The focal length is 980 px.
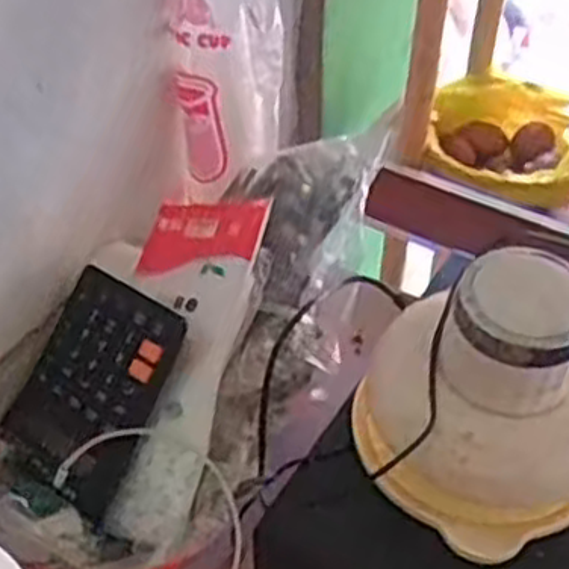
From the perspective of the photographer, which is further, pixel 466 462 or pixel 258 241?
pixel 258 241

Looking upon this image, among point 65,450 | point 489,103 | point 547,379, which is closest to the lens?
point 547,379

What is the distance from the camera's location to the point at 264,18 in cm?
76.0

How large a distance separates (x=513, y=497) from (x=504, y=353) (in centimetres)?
10.2

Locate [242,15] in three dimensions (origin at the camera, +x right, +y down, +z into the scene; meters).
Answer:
(-0.032, -0.205, 0.754)

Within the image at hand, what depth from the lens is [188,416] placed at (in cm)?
68.6

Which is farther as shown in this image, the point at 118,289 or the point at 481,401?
the point at 118,289

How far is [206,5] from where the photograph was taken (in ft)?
2.49

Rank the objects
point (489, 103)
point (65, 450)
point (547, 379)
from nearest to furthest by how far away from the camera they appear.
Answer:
point (547, 379) < point (65, 450) < point (489, 103)

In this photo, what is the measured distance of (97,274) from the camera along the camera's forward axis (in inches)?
30.04

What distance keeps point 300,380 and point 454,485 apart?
0.14 metres

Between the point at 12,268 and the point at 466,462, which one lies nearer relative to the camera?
the point at 466,462

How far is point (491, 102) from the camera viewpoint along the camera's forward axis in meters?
1.07

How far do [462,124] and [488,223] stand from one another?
0.17m

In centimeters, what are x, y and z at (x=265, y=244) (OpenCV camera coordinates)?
(-1.5, -3.0, 73.4)

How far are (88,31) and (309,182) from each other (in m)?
0.20

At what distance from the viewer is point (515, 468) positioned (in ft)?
2.10

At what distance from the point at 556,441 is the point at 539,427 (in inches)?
0.53

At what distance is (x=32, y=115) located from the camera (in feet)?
2.23

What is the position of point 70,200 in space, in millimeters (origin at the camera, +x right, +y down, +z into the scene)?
(-165, -65, 744)

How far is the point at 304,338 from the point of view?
72.3 centimetres

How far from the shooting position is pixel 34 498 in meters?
0.67

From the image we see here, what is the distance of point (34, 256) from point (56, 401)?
0.11 meters
